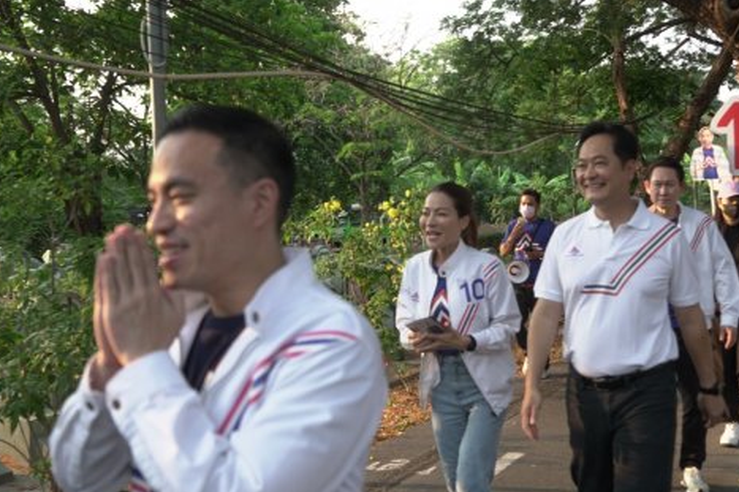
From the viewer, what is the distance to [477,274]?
5.11 m

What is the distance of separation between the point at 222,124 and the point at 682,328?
3041 mm

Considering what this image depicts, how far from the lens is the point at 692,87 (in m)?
19.0

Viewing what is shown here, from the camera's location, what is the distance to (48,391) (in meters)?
5.82

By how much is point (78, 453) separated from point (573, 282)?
2848mm

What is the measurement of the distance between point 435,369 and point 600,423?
1032 millimetres

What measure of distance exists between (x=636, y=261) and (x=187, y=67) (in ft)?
51.5

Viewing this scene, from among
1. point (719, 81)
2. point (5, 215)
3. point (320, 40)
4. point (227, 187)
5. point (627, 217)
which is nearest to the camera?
point (227, 187)

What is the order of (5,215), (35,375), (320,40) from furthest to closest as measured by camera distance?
(320,40)
(5,215)
(35,375)

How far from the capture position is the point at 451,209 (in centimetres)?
509

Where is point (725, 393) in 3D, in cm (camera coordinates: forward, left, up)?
(742, -255, -106)

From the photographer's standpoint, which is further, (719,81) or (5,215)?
(719,81)

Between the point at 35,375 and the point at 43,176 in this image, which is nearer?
the point at 35,375

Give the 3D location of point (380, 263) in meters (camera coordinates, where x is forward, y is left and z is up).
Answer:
(12.12, -0.13, -0.20)

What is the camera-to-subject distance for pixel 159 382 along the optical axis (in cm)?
159

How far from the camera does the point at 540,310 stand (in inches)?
181

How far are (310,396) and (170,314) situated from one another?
0.26 m

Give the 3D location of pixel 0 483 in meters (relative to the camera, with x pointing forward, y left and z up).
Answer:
(8.26, 2.79, -1.80)

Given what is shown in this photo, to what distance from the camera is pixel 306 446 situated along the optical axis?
1572 mm

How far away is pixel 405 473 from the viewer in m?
7.46

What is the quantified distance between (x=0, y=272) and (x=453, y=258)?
2848 millimetres

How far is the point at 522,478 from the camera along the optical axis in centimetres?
704

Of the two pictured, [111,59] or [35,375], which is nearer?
[35,375]
